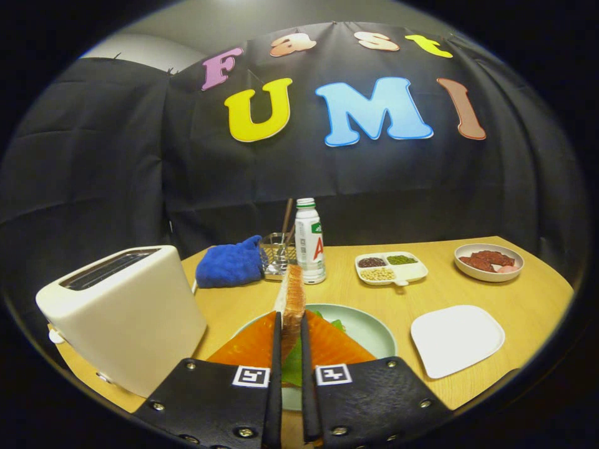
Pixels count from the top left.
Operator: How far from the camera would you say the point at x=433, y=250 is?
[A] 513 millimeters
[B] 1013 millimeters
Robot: A
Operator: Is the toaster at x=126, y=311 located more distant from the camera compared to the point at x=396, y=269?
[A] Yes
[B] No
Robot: B
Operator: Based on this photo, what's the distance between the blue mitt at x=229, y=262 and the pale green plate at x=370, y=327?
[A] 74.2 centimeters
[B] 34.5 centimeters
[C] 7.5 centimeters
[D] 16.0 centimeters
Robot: B
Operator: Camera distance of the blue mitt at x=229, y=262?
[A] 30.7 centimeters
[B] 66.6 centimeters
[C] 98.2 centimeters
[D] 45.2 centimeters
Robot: D
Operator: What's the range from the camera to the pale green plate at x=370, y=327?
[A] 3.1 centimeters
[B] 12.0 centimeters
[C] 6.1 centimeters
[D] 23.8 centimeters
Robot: D
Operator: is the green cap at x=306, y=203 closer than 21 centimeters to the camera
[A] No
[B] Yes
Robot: A
